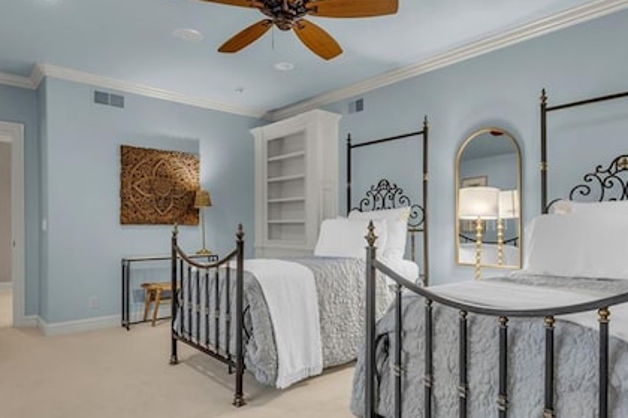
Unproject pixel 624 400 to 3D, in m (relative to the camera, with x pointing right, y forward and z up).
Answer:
(0.89, 1.20, -0.55)

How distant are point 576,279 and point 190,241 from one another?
4.39 meters

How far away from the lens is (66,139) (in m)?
4.67

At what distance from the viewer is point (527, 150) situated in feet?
11.4

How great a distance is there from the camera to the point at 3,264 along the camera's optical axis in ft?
25.6

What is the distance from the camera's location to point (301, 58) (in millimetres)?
4282

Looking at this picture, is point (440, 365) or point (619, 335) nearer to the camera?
point (619, 335)

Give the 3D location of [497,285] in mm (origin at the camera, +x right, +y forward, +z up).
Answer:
(889, 2079, -374)

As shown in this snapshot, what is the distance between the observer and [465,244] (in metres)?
3.85

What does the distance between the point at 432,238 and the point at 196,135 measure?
321 cm

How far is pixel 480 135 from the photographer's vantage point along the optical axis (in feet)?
12.3

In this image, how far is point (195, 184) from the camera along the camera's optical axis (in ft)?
18.2

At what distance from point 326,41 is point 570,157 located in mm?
1972

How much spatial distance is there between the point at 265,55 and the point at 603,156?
296 cm

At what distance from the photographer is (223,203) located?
5866mm

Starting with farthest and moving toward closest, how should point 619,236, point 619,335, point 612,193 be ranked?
point 612,193 > point 619,236 > point 619,335

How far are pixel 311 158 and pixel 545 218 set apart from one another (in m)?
2.84

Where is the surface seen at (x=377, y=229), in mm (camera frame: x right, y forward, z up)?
(575, 3922, -185)

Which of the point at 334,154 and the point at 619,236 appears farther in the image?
the point at 334,154

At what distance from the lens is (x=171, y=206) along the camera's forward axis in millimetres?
5374

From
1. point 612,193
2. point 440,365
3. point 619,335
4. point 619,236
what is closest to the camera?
point 619,335

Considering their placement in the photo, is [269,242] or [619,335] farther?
[269,242]

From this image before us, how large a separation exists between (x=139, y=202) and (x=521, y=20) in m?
4.18
